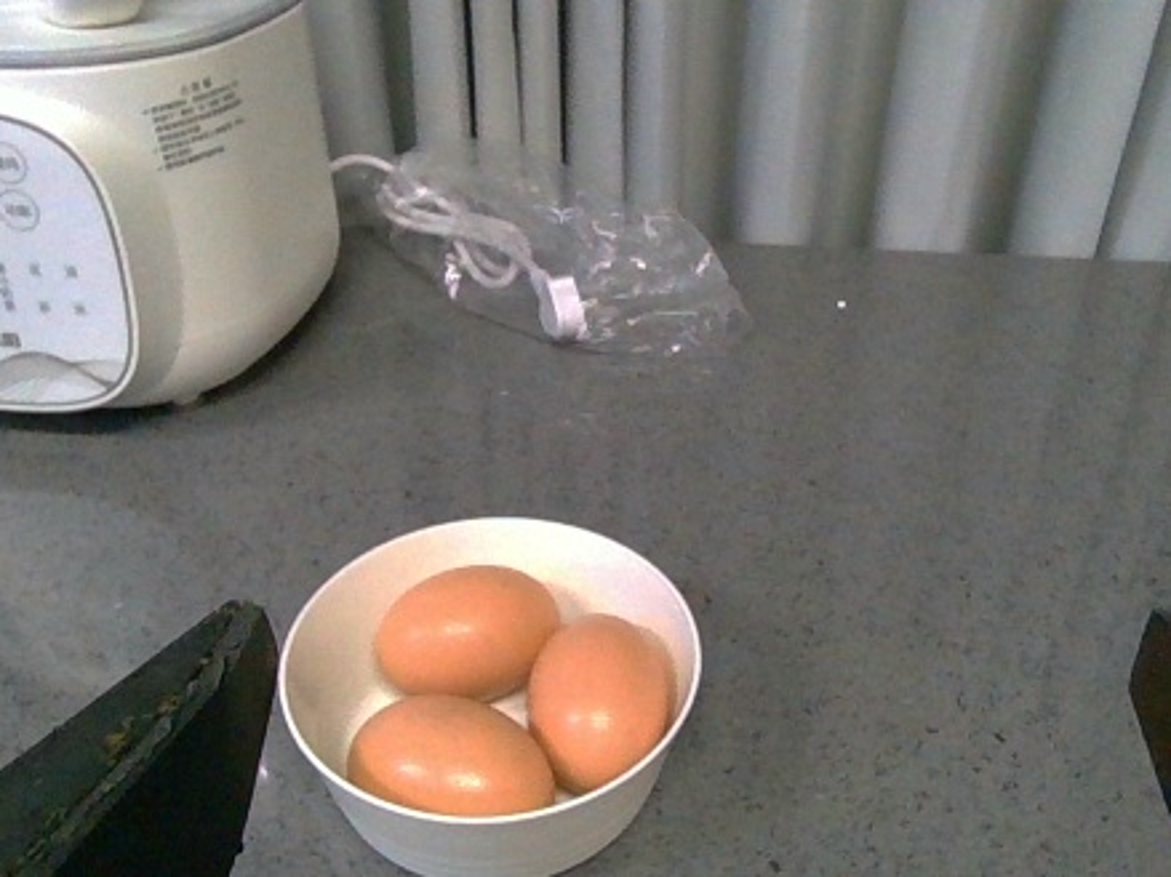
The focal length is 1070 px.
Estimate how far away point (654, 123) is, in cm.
67.5
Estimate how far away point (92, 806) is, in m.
0.07
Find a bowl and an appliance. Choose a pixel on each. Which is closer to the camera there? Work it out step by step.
Bowl: pixel (334, 686), depth: about 32.1 cm
Appliance: pixel (49, 174), depth: about 40.6 cm
Comparison: 32.1 < 40.6
Closer to the camera: bowl
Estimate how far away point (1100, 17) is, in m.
0.62
